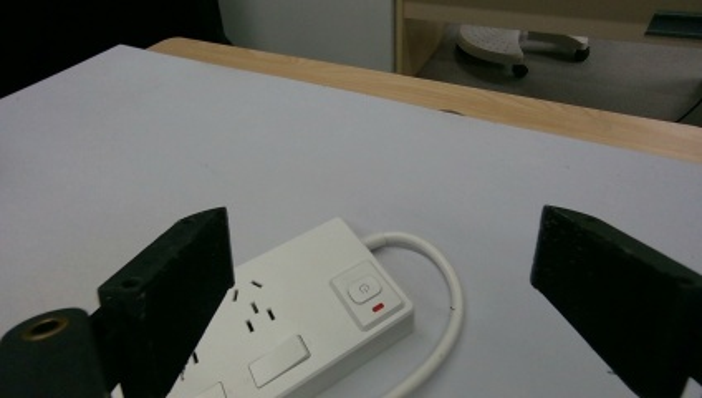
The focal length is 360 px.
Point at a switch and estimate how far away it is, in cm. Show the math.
Pixel: (288, 354)
Edge pixels: (253, 377), (303, 344)
Apparent size = sqrt((303 - 253)^2 + (377 - 344)^2) = 60 px
Real size ≈ 2.8 cm
Depth = focal length * real size / apparent size = 360 * 2.8 / 60 = 16.8 cm
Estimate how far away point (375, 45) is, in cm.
140.1
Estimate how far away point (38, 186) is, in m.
0.339
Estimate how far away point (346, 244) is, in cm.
23.1
